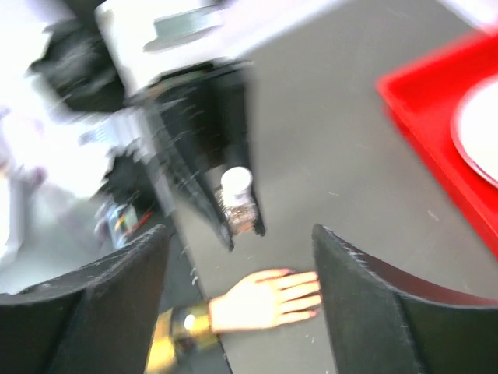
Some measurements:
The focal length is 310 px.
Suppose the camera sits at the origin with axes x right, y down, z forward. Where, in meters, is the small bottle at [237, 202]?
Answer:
(-0.008, 0.009, 0.217)
